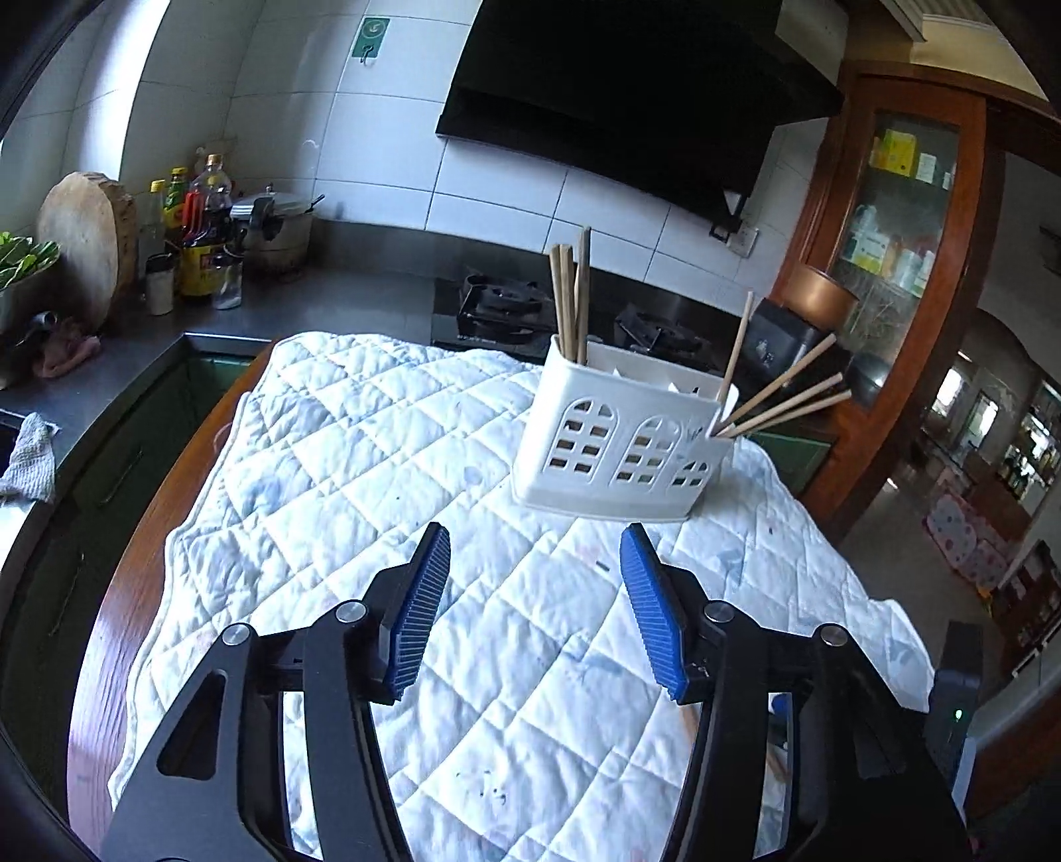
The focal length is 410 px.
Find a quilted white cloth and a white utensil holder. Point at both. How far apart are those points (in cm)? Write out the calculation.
Quilted white cloth: pixel (536, 737), depth ≈ 19.5 cm
White utensil holder: pixel (617, 447), depth ≈ 34.1 cm
Difference across the image ≈ 18.4 cm
Depth difference = 34.1 − 19.5 = 14.6 cm
Distance = √(difference across the image² + depth difference²) = √(18.4² + 14.6²) = 23.5 cm
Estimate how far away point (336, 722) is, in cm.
4.6
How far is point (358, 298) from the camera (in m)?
0.76
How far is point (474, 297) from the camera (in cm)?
81.6
